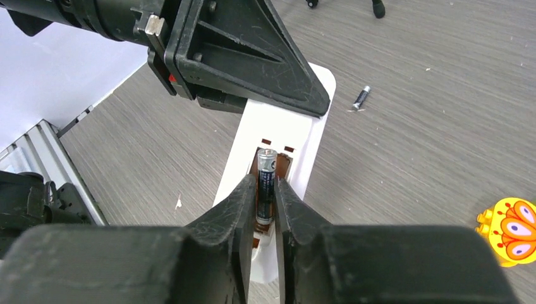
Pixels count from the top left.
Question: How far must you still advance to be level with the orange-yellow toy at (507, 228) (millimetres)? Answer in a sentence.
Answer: The approach-axis offset between the TCP and the orange-yellow toy at (507, 228) is 28 mm.

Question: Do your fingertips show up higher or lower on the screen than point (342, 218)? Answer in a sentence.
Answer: In the photo, the fingertips appear higher than point (342, 218).

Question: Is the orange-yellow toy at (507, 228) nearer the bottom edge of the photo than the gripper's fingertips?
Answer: Yes.

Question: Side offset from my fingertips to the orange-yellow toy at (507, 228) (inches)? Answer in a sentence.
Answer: Centering the tool tip on the orange-yellow toy at (507, 228) calls for a sideways translation of 9.1 in right.

